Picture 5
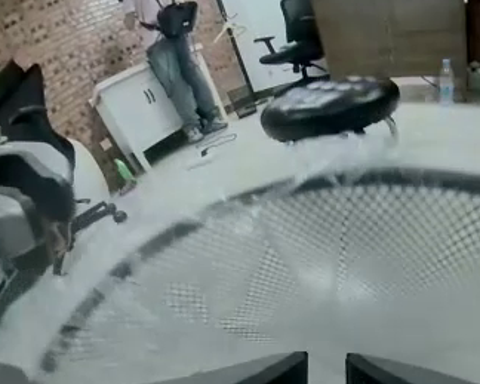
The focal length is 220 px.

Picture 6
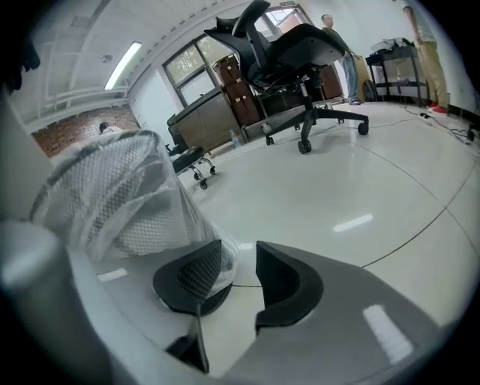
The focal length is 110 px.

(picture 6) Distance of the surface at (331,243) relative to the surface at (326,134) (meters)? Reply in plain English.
approx 0.71 metres
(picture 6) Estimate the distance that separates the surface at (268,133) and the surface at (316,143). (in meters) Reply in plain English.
Roughly 0.36 metres in a straight line.
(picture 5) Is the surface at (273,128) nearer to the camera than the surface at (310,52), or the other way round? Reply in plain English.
The surface at (273,128) is in front.
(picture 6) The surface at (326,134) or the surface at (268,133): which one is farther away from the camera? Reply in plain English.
the surface at (268,133)
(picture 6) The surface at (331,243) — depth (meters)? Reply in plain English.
The surface at (331,243) sits about 0.16 metres away.
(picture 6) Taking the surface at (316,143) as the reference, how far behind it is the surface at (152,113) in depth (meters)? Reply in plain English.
Depth difference is 1.56 metres.
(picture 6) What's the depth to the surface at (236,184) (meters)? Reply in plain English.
Approximately 0.52 metres.
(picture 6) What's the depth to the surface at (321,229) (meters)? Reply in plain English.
Somewhere near 0.19 metres.
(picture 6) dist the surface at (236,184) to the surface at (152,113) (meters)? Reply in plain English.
My estimate is 3.20 metres.
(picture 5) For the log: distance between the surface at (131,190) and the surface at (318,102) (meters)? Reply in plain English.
My estimate is 1.66 metres.
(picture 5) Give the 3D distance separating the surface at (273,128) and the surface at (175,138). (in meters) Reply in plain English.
About 2.05 metres apart.
